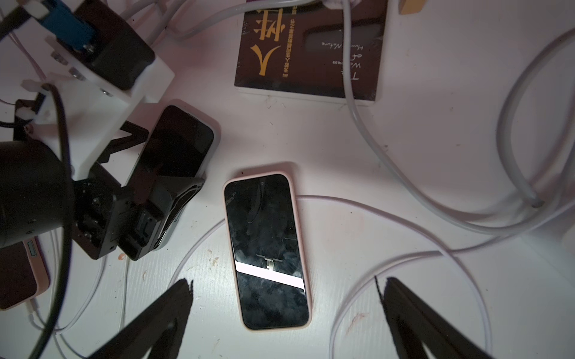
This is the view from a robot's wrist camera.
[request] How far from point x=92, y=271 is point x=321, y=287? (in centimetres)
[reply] Approximately 27.6 centimetres
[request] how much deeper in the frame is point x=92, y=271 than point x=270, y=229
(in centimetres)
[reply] Approximately 4.0 centimetres
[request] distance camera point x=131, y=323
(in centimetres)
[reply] Approximately 6.7 centimetres
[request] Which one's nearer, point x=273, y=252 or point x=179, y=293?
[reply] Point x=179, y=293
